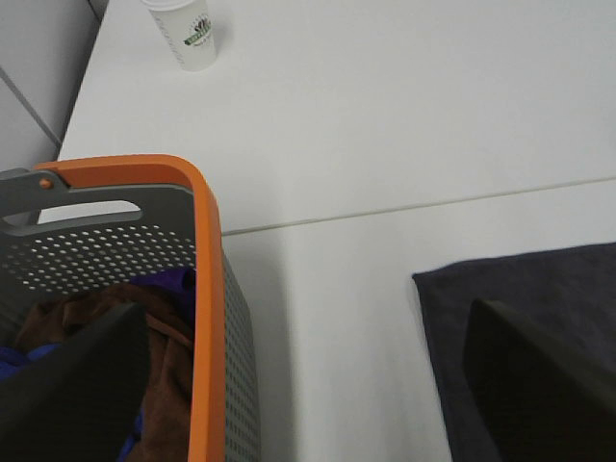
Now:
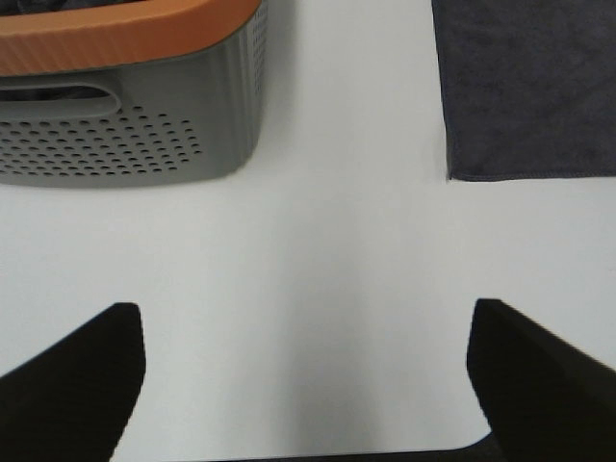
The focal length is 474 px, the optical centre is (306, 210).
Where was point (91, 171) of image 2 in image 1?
out of view
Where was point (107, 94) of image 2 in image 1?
out of view
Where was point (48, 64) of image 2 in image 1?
out of view
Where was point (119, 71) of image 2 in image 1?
out of view
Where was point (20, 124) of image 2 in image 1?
out of view
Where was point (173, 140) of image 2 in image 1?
out of view
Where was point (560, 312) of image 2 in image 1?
out of view
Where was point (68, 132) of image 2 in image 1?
out of view
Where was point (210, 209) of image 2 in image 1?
out of view
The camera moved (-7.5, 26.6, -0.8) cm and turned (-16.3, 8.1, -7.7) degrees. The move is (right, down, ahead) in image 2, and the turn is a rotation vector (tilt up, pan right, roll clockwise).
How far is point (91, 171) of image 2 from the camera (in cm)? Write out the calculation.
Same point in image 1: out of view, so can't triangulate
Estimated depth ≈ 32.2 cm
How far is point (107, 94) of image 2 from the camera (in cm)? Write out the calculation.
Same point in image 1: out of view, so can't triangulate
Estimated depth ≈ 24.3 cm
